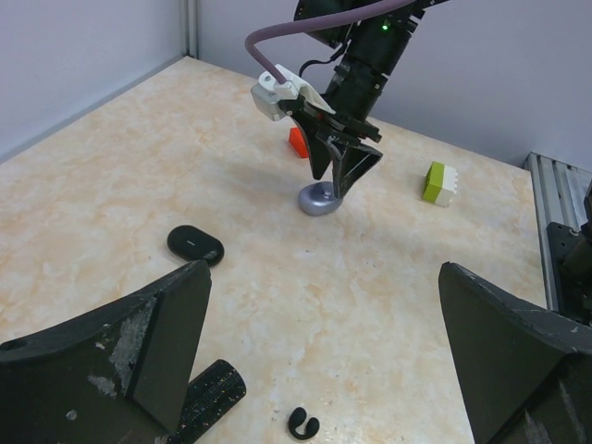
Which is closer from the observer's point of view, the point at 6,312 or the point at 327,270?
the point at 6,312

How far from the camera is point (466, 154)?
714mm

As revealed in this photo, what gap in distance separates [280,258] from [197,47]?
60.3 centimetres

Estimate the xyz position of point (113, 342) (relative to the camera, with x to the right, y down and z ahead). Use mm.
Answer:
(-38, 25, 85)

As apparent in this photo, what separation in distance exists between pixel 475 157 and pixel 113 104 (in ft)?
2.058

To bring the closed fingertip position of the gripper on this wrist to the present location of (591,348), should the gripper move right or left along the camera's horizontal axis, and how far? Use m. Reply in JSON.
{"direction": "right", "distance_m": 0.045}

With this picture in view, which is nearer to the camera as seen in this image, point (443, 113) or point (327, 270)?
point (327, 270)

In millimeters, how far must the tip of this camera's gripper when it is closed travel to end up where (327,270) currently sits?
328

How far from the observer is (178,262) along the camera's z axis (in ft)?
1.488

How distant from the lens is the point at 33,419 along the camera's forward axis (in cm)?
6.5

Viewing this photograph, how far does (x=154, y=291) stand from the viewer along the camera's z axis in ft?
0.363

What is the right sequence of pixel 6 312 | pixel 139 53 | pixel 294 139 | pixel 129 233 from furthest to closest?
pixel 139 53 → pixel 294 139 → pixel 129 233 → pixel 6 312

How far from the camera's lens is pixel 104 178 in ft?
1.745

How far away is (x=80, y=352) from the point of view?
0.244 feet

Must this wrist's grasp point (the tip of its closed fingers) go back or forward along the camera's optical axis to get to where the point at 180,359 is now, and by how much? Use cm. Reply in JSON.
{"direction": "back", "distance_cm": 2.5}

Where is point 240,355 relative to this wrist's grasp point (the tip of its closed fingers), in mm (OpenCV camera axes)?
(-62, 108, 235)

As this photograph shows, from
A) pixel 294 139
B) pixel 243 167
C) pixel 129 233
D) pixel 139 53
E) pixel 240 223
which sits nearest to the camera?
pixel 129 233

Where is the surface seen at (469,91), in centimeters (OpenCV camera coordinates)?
(32.4, -24.5, 72.5)

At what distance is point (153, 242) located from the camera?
0.467 metres

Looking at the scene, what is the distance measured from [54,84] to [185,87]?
207 mm

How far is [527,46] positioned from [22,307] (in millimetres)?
791

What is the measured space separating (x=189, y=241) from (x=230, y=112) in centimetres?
32.4

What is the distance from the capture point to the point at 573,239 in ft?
1.864

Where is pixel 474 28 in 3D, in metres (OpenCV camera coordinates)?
(0.304, -0.331, 0.659)

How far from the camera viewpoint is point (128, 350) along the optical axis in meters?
0.092
